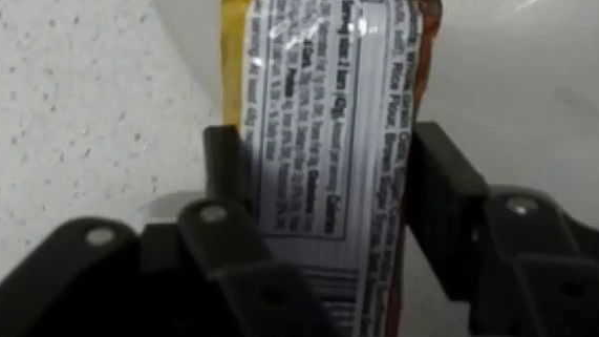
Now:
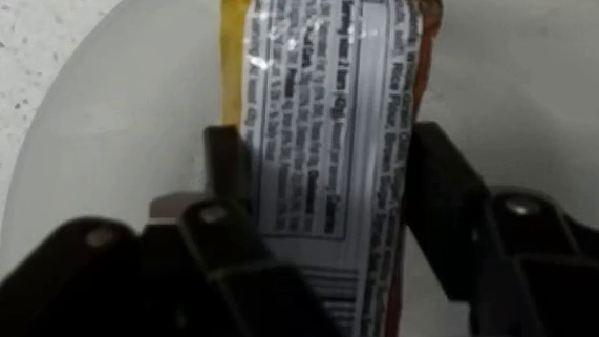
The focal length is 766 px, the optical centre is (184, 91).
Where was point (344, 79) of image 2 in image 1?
moved
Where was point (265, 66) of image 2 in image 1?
moved
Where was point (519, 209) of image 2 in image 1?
on the gripper
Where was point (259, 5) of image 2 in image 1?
moved
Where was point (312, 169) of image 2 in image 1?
moved
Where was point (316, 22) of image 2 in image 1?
moved
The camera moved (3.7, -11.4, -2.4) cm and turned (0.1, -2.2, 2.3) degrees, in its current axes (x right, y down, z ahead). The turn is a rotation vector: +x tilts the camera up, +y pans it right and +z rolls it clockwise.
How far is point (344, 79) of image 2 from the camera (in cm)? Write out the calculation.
Same point in image 1: it moved, so can't triangulate
Estimated depth ≈ 14.8 cm
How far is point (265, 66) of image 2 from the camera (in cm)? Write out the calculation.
Same point in image 1: it moved, so can't triangulate
Estimated depth ≈ 14.9 cm
